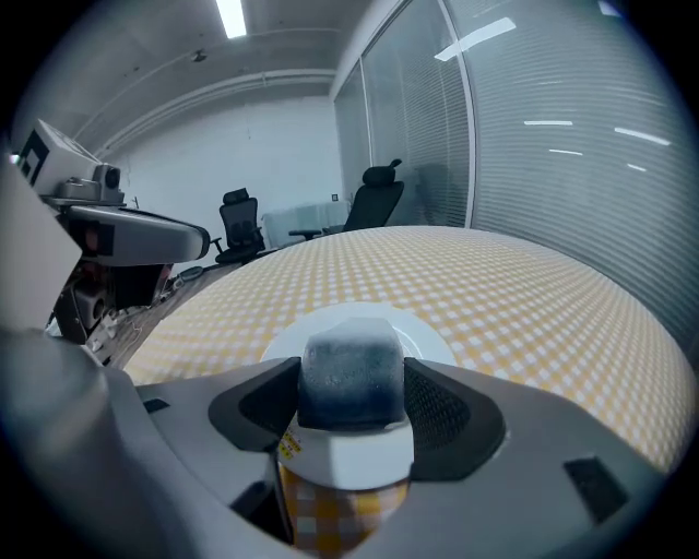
Question: Please report the distance between the lens and the white plate located at x=424, y=340. A rough figure will do.
Answer: 128 mm

Question: depth from camera for pixel x=397, y=283
A rough figure will do.
Answer: 227 mm

Question: distance camera pixel x=245, y=222
A rough figure will do.
Answer: 1789 mm

Question: Can you tell how far the dark blue-grey cap located at x=351, y=385 is from the camera? A rough figure will do.
Answer: 83 mm

Question: What is the depth value of pixel x=355, y=202? A rough figure will do.
Answer: 1164 mm

